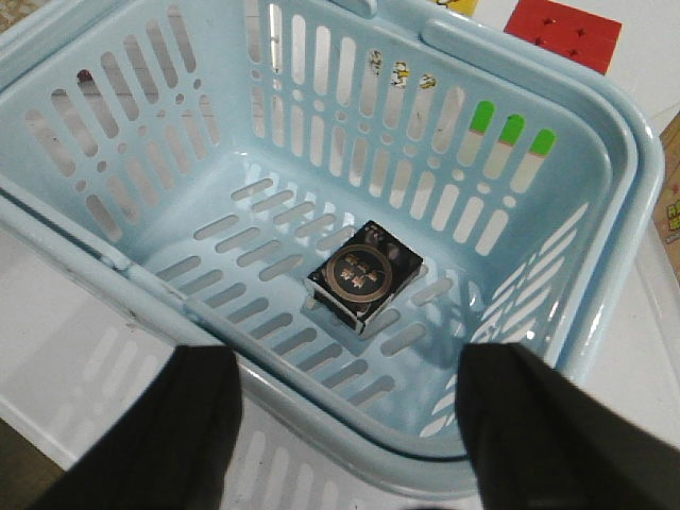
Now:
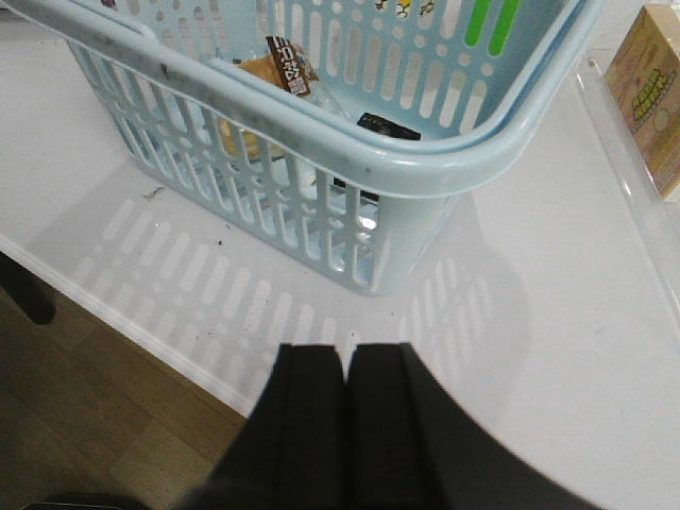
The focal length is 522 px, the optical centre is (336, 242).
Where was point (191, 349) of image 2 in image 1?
out of view
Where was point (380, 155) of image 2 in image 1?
[392, 465]
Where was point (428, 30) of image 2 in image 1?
[444, 155]
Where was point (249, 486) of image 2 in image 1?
on the gripper
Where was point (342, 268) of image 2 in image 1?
hidden
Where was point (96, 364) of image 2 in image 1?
hidden
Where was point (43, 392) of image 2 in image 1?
hidden
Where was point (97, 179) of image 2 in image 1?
[77, 300]
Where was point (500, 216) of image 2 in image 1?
hidden
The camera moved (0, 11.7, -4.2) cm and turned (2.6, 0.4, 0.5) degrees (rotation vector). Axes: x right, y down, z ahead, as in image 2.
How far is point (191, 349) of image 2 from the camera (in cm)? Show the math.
In image 1: out of view, so can't triangulate
Estimated depth ≈ 36.1 cm
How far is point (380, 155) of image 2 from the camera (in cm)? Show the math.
In image 1: (392, 465)
Lens distortion: small
Corrected for the turn = (392, 465) rotated by (-2.6, -0.4, -0.5) degrees = (392, 493)
Disparity in y = 493 - 155 = 338 px
Pixels from centre = 493 - 242 = 251 px
Depth = (focal length · move down - pixels from centre · move ahead) / disparity = (522 · 11.7 - 251 · (-4.2)) / 338 = (6107.4 - (-1054.2)) / 338 = 7161.6 / 338 = 21.2 cm
